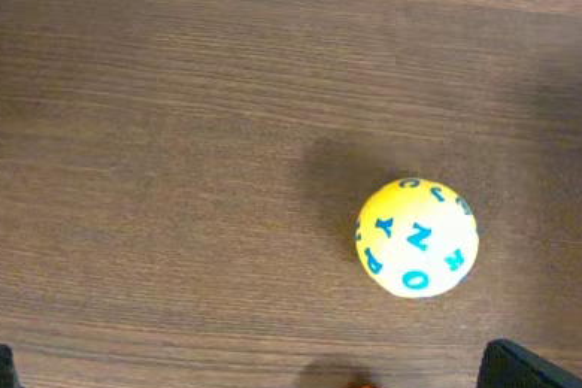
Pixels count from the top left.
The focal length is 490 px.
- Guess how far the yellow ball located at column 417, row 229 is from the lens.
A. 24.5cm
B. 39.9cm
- A
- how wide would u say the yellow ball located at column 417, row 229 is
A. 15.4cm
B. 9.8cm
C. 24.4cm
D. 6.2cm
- D
